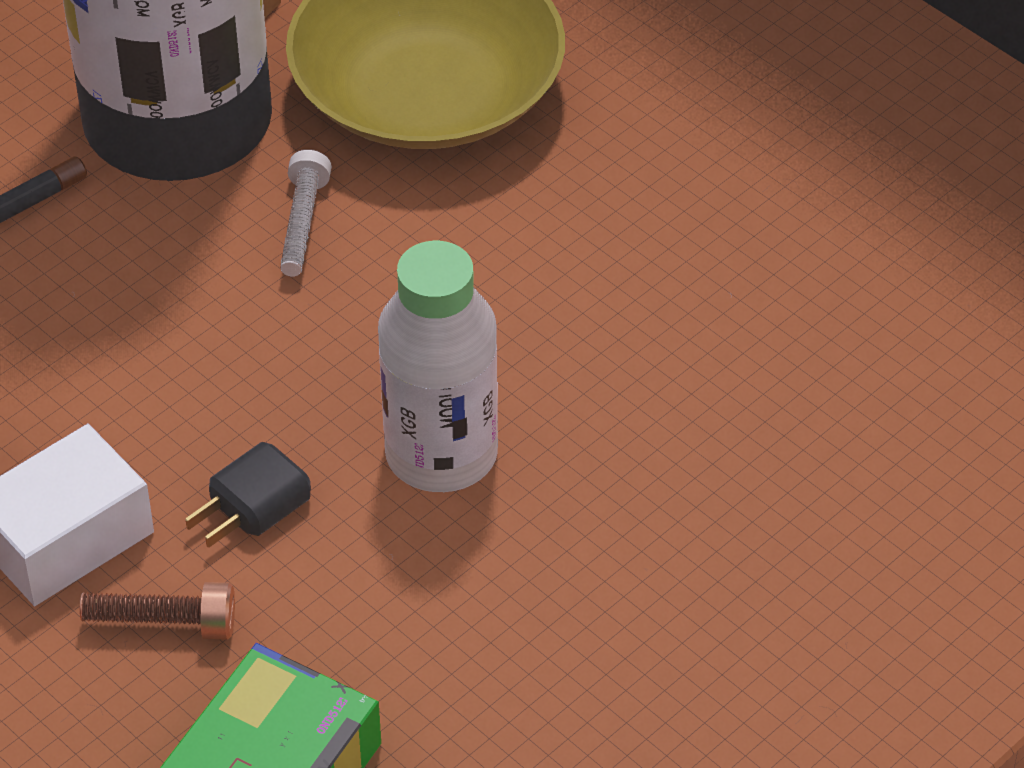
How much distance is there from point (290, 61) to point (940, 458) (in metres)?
0.351

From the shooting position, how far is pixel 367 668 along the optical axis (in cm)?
125.2

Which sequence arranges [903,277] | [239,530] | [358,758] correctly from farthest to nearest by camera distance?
[903,277] → [239,530] → [358,758]

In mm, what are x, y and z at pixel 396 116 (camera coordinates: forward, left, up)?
(1447, 53, 123)

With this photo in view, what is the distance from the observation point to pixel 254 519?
1.283 metres

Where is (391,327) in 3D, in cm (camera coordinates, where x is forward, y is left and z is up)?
(125.4, 4.8, 2.3)

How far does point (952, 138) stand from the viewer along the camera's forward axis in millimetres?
1442

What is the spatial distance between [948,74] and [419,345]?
13.87 inches

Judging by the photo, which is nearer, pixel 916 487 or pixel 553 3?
pixel 916 487

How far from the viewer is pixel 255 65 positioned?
4.620 ft

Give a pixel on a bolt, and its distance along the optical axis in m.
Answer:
(307, 182), 1.406 m

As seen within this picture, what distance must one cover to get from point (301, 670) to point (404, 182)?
294mm

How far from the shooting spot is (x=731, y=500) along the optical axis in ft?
4.284

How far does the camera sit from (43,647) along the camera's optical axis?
1.259m

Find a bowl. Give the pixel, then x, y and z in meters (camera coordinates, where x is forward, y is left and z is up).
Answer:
(425, 65), at (1.469, 0.040, 0.149)

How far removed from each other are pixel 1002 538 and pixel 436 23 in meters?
0.384

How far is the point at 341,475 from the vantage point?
1.315 metres

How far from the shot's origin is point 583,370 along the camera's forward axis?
135.2cm

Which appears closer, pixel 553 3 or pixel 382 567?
pixel 382 567
